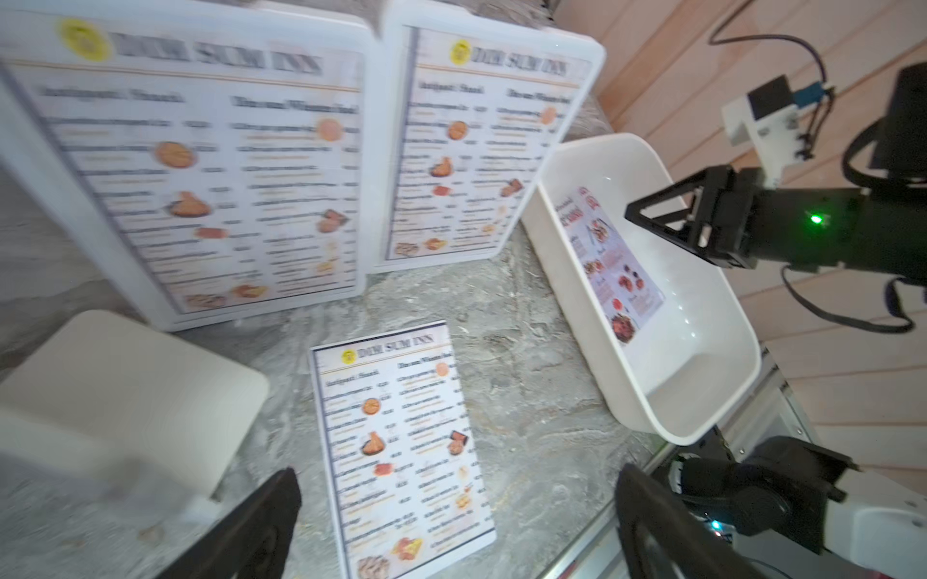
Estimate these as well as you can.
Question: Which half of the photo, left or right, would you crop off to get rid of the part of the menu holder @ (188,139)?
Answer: Left

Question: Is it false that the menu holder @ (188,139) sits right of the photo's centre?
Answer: Yes

